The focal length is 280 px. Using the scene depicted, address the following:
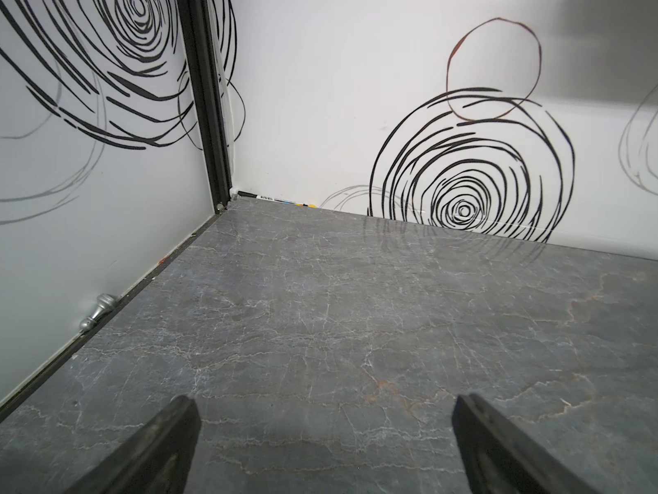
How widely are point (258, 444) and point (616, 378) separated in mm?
315

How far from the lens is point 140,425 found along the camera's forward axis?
0.632ft

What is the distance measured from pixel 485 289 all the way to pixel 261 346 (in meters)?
0.269

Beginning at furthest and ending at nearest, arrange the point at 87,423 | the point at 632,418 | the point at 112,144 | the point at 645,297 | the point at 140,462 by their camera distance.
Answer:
1. the point at 645,297
2. the point at 112,144
3. the point at 632,418
4. the point at 87,423
5. the point at 140,462

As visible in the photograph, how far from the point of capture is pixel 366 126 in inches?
17.72

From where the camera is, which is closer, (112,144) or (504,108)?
(112,144)

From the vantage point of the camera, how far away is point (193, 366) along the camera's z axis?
0.758 feet

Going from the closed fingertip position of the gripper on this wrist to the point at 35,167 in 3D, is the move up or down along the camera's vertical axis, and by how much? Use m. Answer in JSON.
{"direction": "up", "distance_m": 0.119}

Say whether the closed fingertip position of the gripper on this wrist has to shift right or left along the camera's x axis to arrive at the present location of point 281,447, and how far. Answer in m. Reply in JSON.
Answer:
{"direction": "left", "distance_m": 0.031}

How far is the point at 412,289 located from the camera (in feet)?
1.076

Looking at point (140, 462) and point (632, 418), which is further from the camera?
point (632, 418)

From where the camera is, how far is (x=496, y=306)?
0.315 meters

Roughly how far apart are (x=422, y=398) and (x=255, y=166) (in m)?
0.439

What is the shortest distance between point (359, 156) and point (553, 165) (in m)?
0.296

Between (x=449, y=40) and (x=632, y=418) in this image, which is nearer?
(x=632, y=418)

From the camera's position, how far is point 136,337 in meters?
0.249

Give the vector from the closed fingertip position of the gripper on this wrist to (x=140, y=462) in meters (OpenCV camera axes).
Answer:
(-0.044, -0.003, -0.030)

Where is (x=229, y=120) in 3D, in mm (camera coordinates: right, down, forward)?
(-175, -208, 483)

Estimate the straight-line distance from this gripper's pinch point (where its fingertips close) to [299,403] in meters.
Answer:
0.136

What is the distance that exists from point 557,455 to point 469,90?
0.409 metres

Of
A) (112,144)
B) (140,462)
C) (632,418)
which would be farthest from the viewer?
(112,144)

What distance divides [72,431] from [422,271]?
0.355 m

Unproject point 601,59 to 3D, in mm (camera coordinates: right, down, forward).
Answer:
(352, -227, 365)

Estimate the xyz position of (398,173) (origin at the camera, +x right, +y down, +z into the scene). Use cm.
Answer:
(11.8, -11.7, 47.3)

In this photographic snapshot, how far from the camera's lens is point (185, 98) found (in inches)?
16.39

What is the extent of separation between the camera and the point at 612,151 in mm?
407

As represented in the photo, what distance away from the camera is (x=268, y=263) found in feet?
1.144
